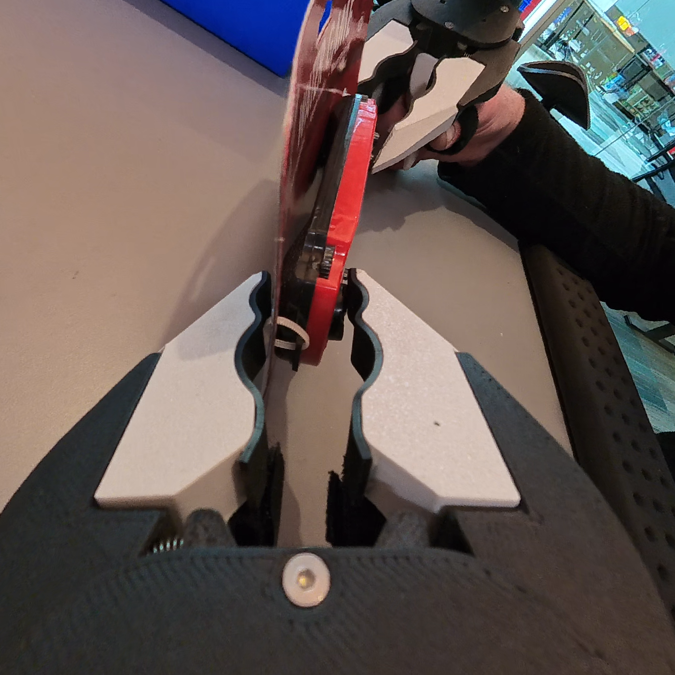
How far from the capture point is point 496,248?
0.399 metres

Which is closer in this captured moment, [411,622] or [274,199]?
[411,622]

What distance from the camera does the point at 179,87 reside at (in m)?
0.245

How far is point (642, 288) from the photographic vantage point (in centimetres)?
42.7

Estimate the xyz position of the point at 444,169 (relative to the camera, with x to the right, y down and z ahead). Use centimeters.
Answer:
(10.9, -17.6, 39.5)

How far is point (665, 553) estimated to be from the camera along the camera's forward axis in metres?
0.281

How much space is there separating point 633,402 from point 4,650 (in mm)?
427

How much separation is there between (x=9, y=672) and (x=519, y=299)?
1.315 ft

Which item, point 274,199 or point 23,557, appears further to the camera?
point 274,199

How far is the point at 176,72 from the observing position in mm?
250

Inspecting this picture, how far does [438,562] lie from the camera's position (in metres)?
0.054

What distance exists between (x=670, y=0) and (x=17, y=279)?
366.7cm

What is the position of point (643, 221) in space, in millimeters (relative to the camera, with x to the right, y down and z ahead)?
(302, -119, 399)

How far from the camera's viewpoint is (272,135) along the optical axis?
0.279 meters

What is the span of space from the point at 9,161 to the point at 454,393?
215 millimetres

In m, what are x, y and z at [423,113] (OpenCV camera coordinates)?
(0.050, -0.134, 0.224)

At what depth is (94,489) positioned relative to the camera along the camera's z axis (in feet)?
0.206

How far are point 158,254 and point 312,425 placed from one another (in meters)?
0.117

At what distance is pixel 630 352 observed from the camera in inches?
98.04

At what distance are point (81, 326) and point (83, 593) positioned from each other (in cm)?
13.5
